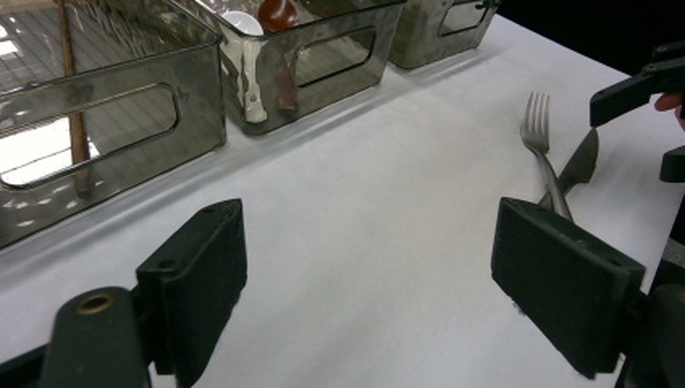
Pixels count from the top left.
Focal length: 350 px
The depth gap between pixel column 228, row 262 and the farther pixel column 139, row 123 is 0.16 meters.
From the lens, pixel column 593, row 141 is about 0.33 meters away.
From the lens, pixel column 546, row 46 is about 0.47 meters away.
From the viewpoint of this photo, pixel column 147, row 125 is 0.24 meters away.
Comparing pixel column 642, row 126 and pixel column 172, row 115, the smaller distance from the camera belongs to pixel column 172, row 115.
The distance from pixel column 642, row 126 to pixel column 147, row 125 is 0.47 meters.
